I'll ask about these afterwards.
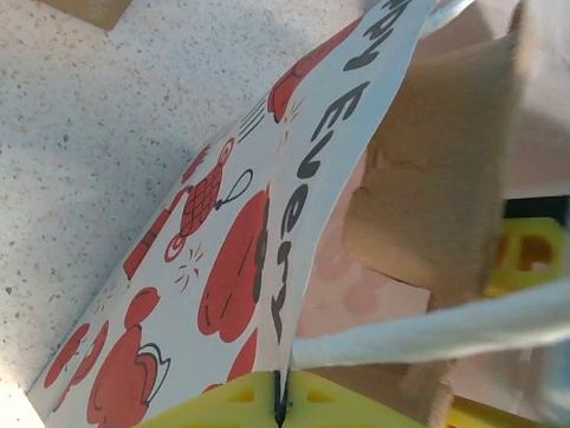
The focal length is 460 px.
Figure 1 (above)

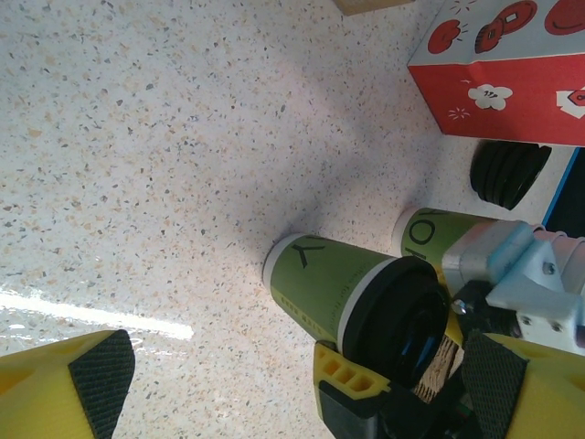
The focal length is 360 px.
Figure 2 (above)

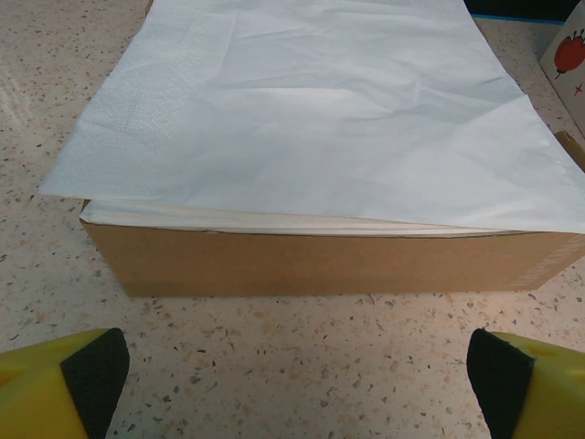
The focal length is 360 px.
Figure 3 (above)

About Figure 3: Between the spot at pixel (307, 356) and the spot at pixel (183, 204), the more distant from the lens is the spot at pixel (307, 356).
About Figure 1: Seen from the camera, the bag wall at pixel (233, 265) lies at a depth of 145 mm.
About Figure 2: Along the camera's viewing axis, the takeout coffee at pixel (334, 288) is 218 mm out.
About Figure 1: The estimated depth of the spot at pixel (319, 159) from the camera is 103 mm.
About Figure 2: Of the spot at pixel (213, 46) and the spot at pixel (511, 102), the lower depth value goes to the spot at pixel (213, 46).
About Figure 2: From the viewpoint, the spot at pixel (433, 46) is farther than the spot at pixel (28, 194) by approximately 147 mm.
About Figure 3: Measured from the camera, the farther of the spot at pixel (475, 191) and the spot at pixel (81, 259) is the spot at pixel (81, 259).
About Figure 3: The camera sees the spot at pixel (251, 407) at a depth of 140 mm.
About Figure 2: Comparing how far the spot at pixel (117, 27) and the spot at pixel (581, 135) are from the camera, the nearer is the spot at pixel (117, 27).
